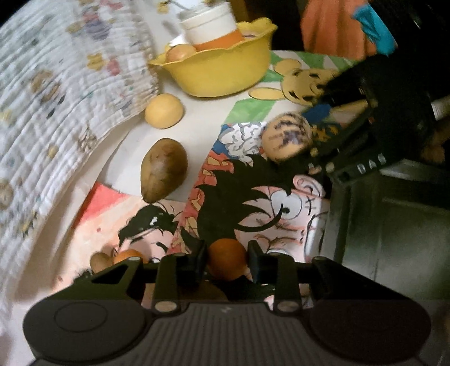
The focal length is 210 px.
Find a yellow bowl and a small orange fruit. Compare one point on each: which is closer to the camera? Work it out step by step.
Yellow bowl: at (218, 71), depth ≈ 26.0 cm
Small orange fruit: at (227, 256), depth ≈ 14.7 cm
Compare the depths: 14.7 < 26.0
Closer to the camera: small orange fruit
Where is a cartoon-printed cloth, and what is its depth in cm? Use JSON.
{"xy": [75, 75], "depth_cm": 16.9}
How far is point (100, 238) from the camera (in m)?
0.228
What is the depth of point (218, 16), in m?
0.215
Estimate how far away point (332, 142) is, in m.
0.132
